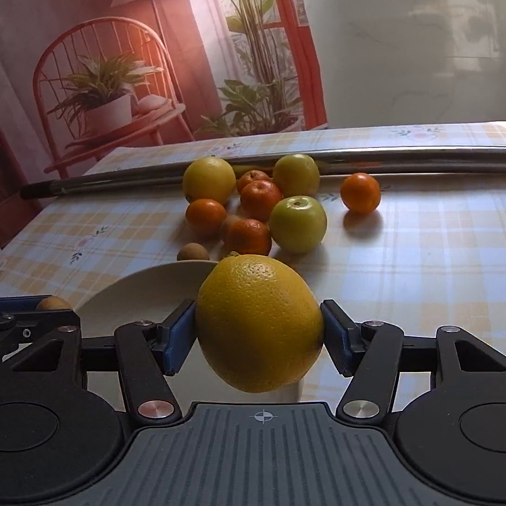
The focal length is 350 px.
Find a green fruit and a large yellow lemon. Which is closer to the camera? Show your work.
Green fruit: at (297, 224), depth ~ 26.5 cm
Large yellow lemon: at (258, 317), depth ~ 11.3 cm
Compare the depths: 11.3 < 26.5
Answer: large yellow lemon
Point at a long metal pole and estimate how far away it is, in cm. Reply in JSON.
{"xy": [437, 159], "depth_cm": 31.2}
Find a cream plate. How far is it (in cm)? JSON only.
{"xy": [149, 294], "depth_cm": 27.0}
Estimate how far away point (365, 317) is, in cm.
21.9
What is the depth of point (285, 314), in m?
0.114
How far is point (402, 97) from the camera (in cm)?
126.5
